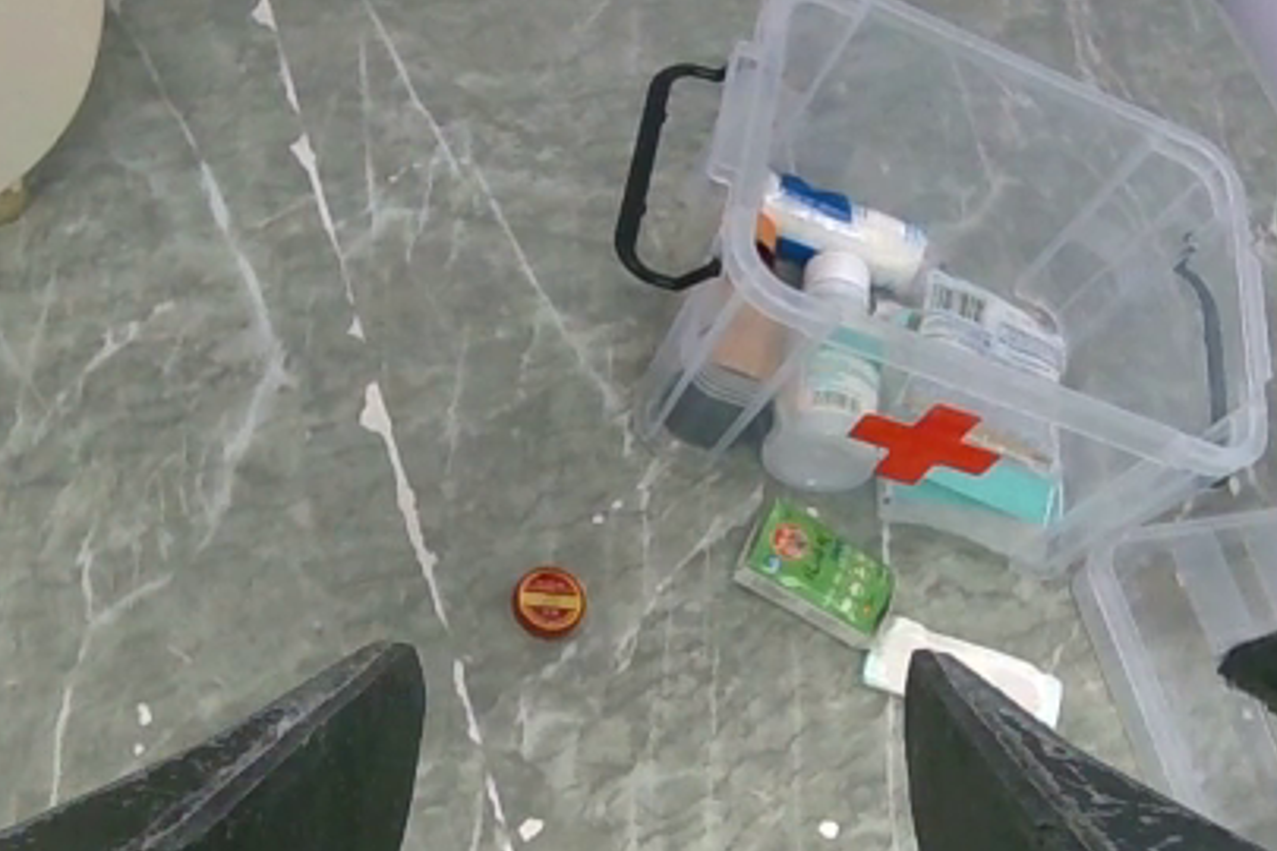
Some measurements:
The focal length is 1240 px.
Pulling a string tight with the small red cap located at (547,600) as the anchor and the green packet located at (799,562) as the far end, which way does it stretch in the image, right or left? Right
Splitting the image with a vertical line between the green packet located at (799,562) and the small red cap located at (547,600), is the green packet located at (799,562) in the left or right part? Right
